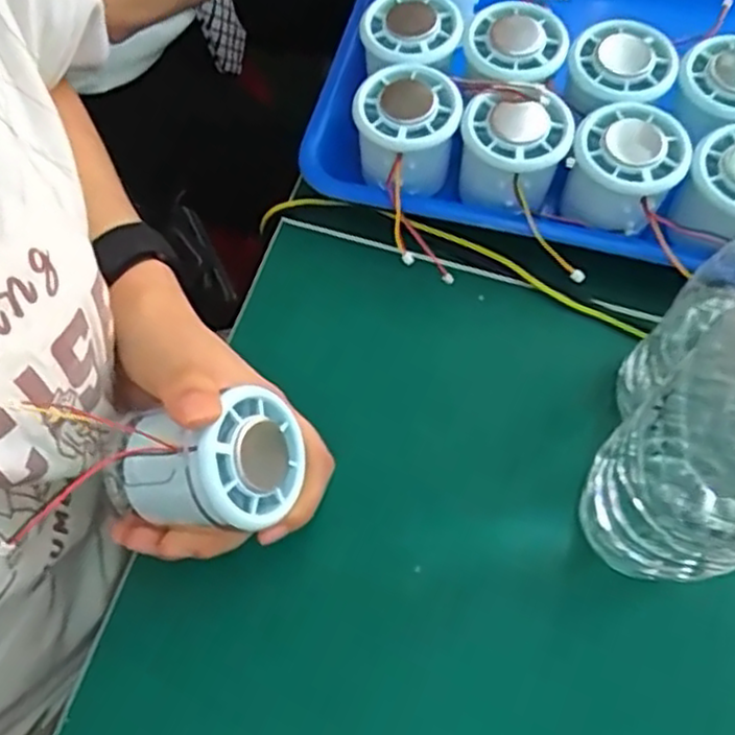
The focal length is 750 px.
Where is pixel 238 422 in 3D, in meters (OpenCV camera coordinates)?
(-0.051, 0.021, 0.294)

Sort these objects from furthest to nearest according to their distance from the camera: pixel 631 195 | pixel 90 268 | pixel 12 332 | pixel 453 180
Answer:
pixel 453 180 > pixel 631 195 > pixel 90 268 > pixel 12 332

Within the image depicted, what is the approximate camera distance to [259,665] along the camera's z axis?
45.5 cm

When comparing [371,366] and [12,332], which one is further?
[371,366]

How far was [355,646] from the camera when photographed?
16.90 inches

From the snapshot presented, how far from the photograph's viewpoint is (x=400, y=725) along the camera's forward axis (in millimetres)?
416

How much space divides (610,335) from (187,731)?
1.123ft

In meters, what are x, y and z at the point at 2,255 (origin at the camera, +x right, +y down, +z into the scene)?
(-0.126, -0.039, 0.253)

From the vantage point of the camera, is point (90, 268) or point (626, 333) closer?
point (90, 268)

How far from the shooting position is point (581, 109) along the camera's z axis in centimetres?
38.9

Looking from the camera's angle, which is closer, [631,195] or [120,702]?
[631,195]

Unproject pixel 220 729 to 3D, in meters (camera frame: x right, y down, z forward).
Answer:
(-0.089, 0.218, 0.456)

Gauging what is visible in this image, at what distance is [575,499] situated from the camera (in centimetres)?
36.6

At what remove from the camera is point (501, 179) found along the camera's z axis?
37.7 centimetres

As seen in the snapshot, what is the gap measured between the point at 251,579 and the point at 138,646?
89mm

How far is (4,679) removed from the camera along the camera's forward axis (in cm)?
41.4

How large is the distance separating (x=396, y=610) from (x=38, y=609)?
200 millimetres

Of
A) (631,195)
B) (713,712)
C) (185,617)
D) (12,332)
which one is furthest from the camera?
(185,617)

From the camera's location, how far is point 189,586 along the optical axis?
0.47 metres

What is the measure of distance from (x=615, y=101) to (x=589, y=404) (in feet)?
0.51

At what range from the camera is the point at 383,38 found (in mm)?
399

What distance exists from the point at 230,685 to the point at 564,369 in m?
0.28

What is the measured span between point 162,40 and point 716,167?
49.1 cm
